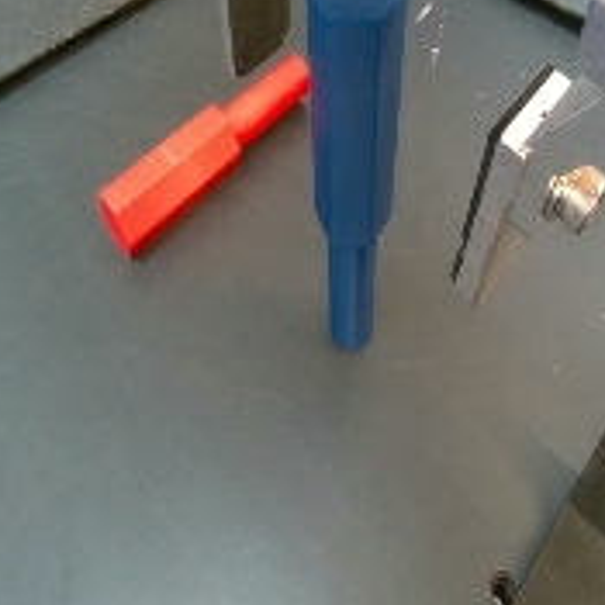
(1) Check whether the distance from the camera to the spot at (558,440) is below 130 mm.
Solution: no
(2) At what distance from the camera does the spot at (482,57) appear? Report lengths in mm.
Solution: Estimated at 262 mm.
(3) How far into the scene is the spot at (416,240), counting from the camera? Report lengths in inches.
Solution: Depth: 8.3 in.
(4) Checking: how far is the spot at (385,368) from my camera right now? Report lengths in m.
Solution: About 0.187 m.
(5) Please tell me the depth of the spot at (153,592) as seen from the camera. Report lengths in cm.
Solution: Somewhere near 15.9 cm.
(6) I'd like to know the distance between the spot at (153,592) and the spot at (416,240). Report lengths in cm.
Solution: Straight line: 13.0 cm.
